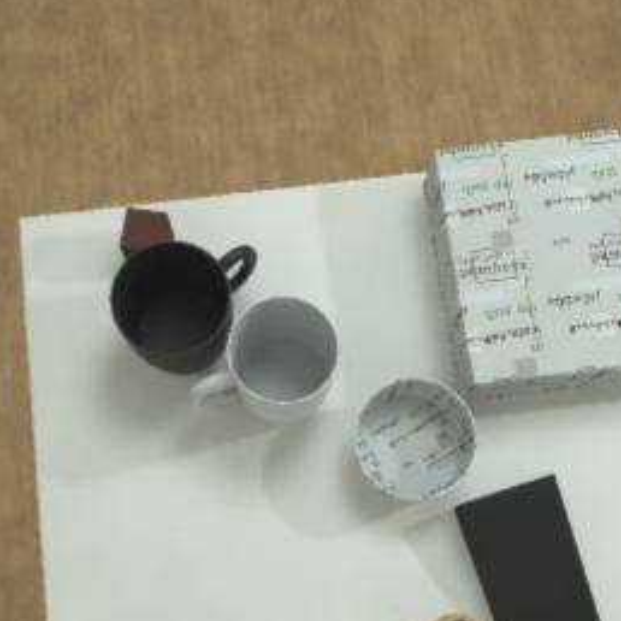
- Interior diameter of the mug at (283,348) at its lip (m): 0.071 m
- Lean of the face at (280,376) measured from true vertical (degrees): 90 degrees
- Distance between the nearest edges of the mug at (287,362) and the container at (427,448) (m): 0.025 m
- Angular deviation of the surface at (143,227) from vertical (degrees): 90 degrees
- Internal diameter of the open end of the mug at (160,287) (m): 0.076 m
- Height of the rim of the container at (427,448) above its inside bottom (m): 0.037 m
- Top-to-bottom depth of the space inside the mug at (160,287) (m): 0.076 m
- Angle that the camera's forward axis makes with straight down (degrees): 18 degrees
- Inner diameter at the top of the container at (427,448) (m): 0.082 m
